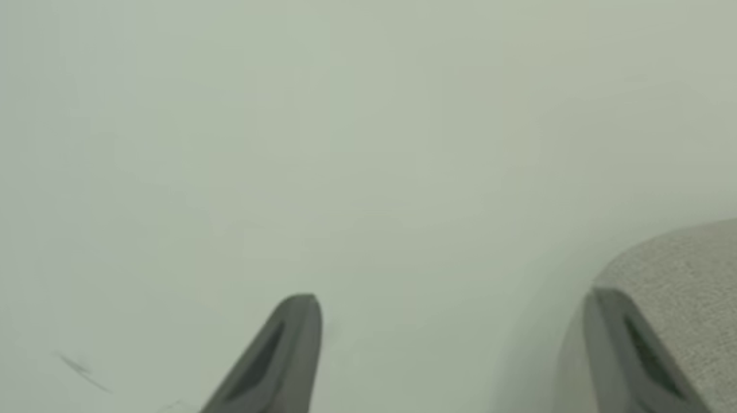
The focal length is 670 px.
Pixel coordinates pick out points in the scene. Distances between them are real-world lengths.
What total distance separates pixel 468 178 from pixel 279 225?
166 mm

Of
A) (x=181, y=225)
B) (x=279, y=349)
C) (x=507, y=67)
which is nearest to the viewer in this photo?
(x=279, y=349)

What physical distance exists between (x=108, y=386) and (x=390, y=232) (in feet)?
1.15

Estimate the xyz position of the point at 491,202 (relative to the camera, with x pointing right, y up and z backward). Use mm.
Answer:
(104, 4, -553)

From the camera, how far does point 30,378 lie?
0.70 metres

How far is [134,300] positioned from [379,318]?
231 mm

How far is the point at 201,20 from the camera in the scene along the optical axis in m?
0.51

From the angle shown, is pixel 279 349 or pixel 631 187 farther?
pixel 631 187

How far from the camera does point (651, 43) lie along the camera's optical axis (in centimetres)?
48.1

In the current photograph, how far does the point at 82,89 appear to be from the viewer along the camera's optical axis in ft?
1.79

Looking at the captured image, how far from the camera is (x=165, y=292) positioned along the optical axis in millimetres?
629

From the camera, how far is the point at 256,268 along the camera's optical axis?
0.61 metres

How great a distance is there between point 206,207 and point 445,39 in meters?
0.24

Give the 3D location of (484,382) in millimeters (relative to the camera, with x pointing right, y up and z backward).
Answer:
(117, -175, -646)

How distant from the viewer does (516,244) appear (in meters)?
0.57

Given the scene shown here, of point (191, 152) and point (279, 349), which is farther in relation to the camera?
point (191, 152)

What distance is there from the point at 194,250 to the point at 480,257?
0.829 ft

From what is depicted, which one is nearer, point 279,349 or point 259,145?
point 279,349

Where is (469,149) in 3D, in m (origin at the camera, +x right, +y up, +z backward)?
(0.082, 0.045, -0.534)

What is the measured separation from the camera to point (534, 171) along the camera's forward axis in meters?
0.54

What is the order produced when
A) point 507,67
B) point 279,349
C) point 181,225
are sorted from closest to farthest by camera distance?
point 279,349 → point 507,67 → point 181,225

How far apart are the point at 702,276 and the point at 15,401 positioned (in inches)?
26.97

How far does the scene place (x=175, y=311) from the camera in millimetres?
639
